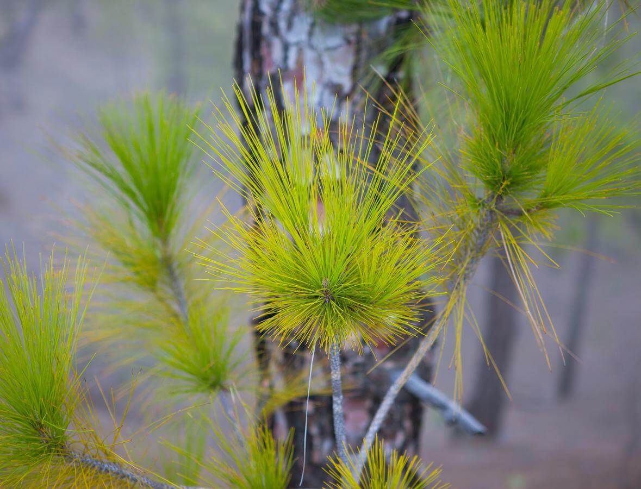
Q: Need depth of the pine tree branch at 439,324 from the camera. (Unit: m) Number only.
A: 0.58
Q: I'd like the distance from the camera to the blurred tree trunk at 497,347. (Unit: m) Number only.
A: 2.99
